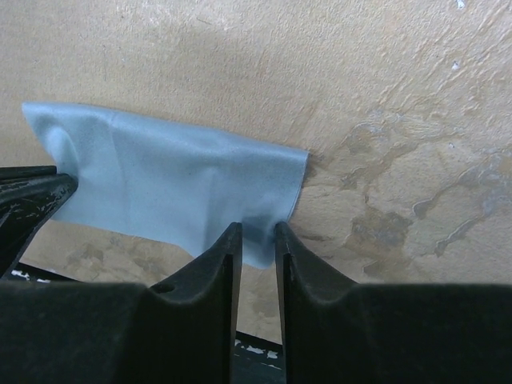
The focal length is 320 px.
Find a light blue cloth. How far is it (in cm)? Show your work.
Location: (161, 180)
Endpoints: (51, 155), (291, 213)
Span in pixels = √((291 − 51)² + (213 − 155)²) = 247 px
Physical span ≈ 12.6 cm
Depth = focal length × physical span ÷ span in pixels = 320 × 12.6 ÷ 247 = 16.3 cm
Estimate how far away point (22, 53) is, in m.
0.15
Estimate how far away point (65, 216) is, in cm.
17.8
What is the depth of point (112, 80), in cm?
14.2
